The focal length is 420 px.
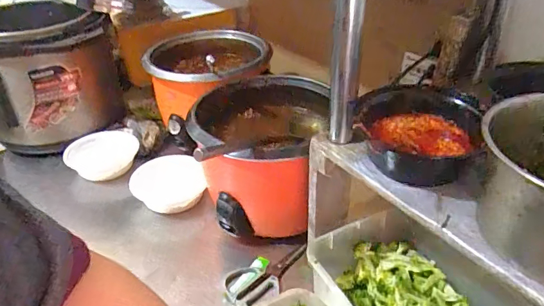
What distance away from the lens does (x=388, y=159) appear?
1.685 ft

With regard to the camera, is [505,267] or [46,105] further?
[46,105]

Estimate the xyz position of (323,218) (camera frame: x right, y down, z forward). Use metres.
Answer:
(0.082, 0.104, 0.668)

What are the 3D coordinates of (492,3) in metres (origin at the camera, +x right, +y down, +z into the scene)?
(0.361, -0.245, 0.696)

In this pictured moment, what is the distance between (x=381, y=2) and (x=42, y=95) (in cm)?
73.1

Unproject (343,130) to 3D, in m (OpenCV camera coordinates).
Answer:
(0.099, -0.032, 0.591)

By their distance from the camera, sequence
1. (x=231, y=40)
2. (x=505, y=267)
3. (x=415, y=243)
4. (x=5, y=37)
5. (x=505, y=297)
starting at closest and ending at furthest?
(x=505, y=267)
(x=505, y=297)
(x=415, y=243)
(x=5, y=37)
(x=231, y=40)

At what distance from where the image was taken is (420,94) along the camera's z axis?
0.544m

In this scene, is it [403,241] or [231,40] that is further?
[231,40]

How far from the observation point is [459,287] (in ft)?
2.083

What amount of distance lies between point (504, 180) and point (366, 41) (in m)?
0.663

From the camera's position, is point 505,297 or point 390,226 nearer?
point 505,297

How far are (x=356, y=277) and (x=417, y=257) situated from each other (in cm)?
9.9

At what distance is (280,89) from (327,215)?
0.276 metres

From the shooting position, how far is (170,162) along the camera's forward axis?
2.851ft

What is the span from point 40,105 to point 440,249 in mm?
840

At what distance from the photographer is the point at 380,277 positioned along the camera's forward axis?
0.656 meters

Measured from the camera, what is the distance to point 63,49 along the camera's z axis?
844 mm

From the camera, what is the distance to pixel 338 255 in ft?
2.175

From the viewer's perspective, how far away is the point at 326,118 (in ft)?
2.596

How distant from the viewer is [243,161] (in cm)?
64.6

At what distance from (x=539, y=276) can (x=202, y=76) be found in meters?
0.651

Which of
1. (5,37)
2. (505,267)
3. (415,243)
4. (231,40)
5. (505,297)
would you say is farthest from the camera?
(231,40)
